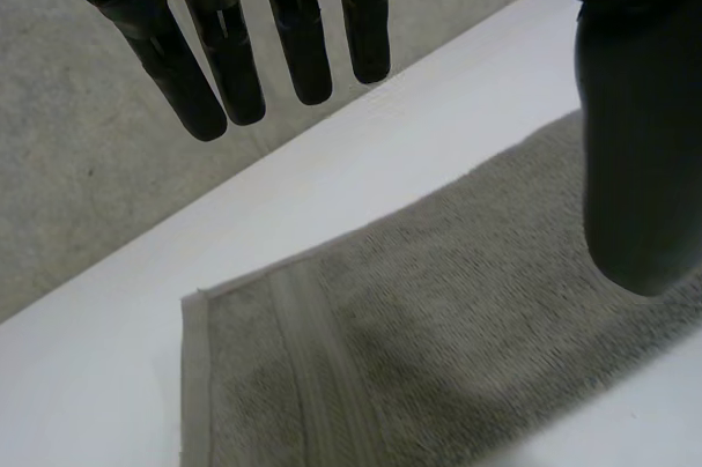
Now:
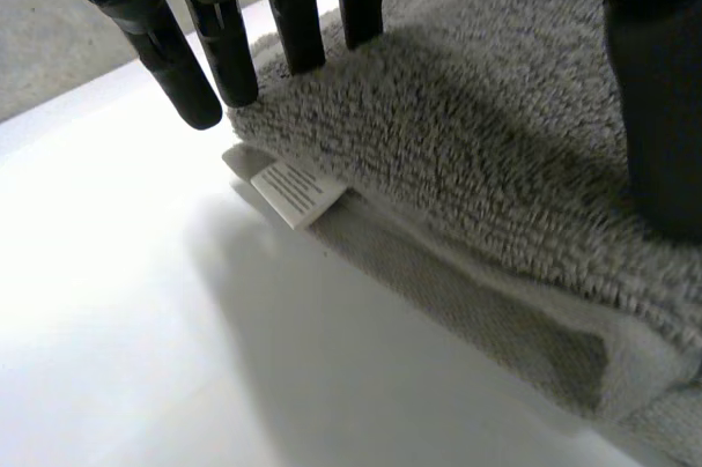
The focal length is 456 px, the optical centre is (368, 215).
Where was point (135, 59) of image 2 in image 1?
[261, 158]
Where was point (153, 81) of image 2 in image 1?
[292, 178]
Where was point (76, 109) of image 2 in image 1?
[230, 206]
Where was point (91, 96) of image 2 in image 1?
[238, 194]
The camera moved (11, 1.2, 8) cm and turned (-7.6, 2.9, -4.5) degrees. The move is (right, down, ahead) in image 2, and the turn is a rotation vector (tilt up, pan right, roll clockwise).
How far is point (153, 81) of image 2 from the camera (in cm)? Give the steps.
In image 1: (292, 178)
Lens distortion: small
With the camera's turn undone = (292, 178) rotated by (7.6, -2.9, 4.5) degrees = (272, 108)
Shift in x = 272 - 153 = 119 px
Pixels from centre = 272 - 368 = -96 px
Depth = (focal length × move right - pixels from centre × move ahead) / shift = (456 × 11 - (-96) × 8) / 119 = (5016 - (-768)) / 119 = 5784 / 119 = 48.6 cm
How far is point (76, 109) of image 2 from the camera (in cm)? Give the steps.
In image 1: (230, 206)
Lens distortion: small
With the camera's turn undone = (230, 206) rotated by (7.6, -2.9, 4.5) degrees = (206, 132)
Shift in x = 206 - 76 = 130 px
Pixels from centre = 206 - 368 = -162 px
Depth = (focal length × move right - pixels from centre × move ahead) / shift = (456 × 11 - (-162) × 8) / 130 = (5016 - (-1296)) / 130 = 6312 / 130 = 48.6 cm
